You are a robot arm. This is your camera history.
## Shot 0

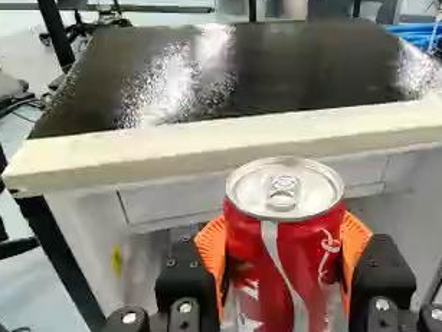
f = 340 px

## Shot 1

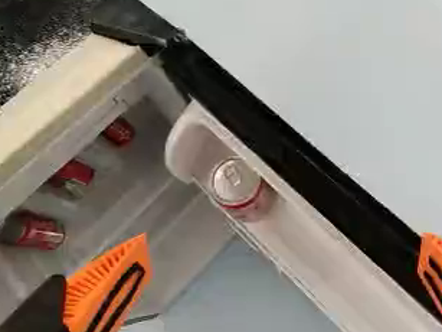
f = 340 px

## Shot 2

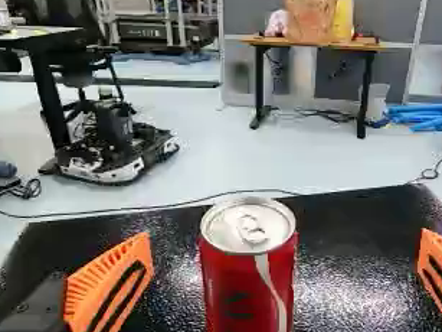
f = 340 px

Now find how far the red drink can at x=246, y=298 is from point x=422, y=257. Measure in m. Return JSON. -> {"answer_m": 0.096}
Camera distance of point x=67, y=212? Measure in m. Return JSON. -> {"answer_m": 1.882}
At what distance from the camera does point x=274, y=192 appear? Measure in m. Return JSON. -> {"answer_m": 1.958}
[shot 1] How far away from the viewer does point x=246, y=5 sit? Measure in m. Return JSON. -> {"answer_m": 1.370}
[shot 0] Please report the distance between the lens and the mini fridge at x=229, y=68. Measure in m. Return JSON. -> {"answer_m": 0.414}
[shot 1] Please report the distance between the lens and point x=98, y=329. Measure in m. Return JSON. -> {"answer_m": 0.145}
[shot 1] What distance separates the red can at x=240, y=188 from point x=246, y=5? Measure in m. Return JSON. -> {"answer_m": 1.223}
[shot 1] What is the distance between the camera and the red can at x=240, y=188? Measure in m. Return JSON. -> {"answer_m": 0.344}
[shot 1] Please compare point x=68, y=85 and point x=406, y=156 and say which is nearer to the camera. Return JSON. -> {"answer": "point x=68, y=85"}
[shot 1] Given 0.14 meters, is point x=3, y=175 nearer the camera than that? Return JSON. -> {"answer": false}
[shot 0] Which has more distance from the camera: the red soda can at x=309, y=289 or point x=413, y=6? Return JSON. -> {"answer": "point x=413, y=6"}
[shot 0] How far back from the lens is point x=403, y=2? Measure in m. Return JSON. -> {"answer_m": 2.858}
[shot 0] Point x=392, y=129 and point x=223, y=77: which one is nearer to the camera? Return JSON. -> {"answer": "point x=392, y=129"}
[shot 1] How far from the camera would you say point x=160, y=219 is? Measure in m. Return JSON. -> {"answer_m": 0.813}
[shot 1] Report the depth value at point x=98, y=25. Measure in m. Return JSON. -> {"answer_m": 0.350}
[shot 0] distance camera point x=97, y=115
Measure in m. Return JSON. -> {"answer_m": 0.334}
